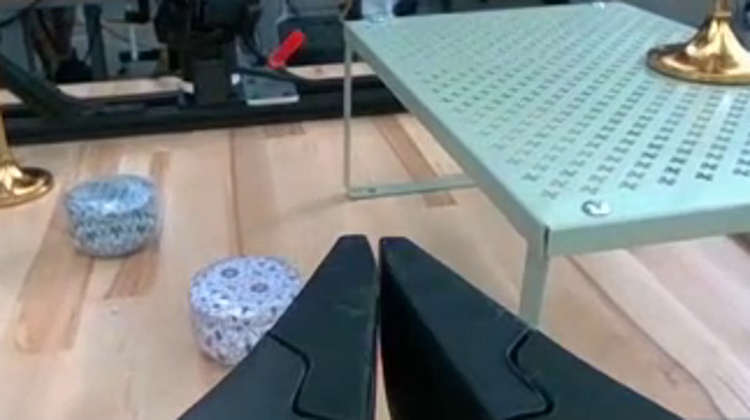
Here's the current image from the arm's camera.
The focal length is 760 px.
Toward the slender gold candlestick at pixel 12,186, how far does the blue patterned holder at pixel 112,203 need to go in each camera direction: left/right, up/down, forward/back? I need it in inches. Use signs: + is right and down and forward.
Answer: -4.4, -0.2, 4.2
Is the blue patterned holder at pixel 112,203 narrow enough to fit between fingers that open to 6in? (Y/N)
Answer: Y
